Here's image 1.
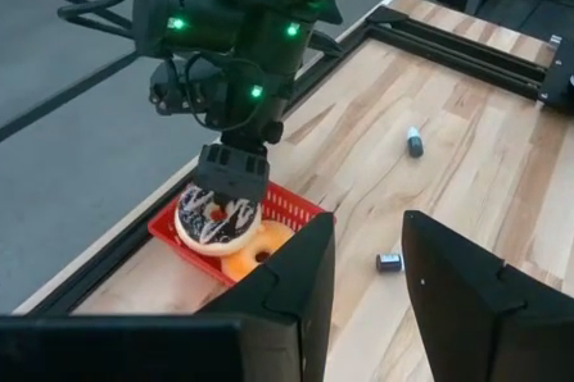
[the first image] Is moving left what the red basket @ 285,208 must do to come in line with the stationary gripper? no
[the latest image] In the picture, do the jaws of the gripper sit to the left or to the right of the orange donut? right
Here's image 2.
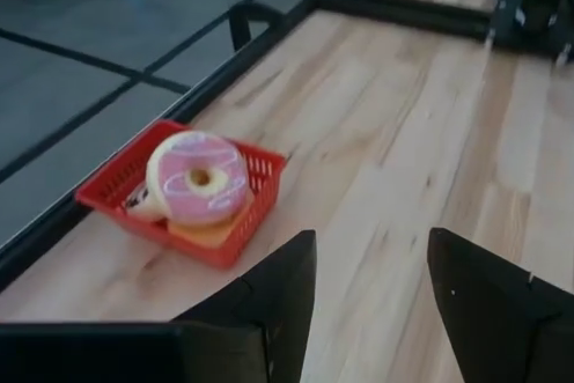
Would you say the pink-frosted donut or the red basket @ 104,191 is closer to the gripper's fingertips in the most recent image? the pink-frosted donut
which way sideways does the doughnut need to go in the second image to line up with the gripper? right
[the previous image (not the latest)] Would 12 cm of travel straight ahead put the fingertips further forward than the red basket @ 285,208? no
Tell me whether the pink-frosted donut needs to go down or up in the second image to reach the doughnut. down
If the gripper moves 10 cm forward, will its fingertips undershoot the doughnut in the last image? yes
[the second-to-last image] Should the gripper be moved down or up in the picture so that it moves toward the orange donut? down
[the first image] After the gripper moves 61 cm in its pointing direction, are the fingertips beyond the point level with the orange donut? yes
